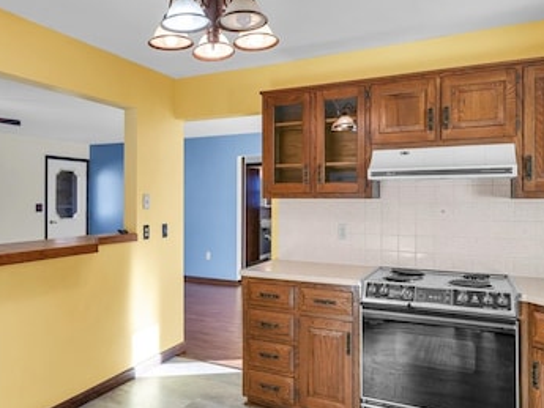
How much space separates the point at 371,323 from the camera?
285 centimetres

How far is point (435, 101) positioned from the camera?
3031mm

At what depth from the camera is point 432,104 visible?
304cm

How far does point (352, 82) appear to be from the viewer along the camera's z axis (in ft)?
10.5

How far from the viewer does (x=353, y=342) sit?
2.93 meters

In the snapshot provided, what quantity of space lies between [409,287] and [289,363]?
0.89 meters

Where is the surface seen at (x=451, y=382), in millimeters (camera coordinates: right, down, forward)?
(930, 939, 2706)

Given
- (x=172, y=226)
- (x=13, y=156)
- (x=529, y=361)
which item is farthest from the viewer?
(x=13, y=156)

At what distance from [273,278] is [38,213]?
5538mm

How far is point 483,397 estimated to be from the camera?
265 cm

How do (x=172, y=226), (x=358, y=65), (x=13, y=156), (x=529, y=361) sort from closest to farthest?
(x=529, y=361), (x=358, y=65), (x=172, y=226), (x=13, y=156)

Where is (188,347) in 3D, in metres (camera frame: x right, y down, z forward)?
(-0.78, 1.31, 4.37)

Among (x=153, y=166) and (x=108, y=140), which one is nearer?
(x=153, y=166)

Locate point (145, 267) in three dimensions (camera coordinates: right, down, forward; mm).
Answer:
(-1016, 503, 3758)

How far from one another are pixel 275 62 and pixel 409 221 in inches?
59.2

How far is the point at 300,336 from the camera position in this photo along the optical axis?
10.1 feet

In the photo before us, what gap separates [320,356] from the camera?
3.01m

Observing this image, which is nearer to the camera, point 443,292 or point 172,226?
point 443,292

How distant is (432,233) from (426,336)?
2.72 feet

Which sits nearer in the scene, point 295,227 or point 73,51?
point 73,51

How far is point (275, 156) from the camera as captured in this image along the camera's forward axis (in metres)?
3.46

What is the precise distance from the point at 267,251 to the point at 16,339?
5.15 m

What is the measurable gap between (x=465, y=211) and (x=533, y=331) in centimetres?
90
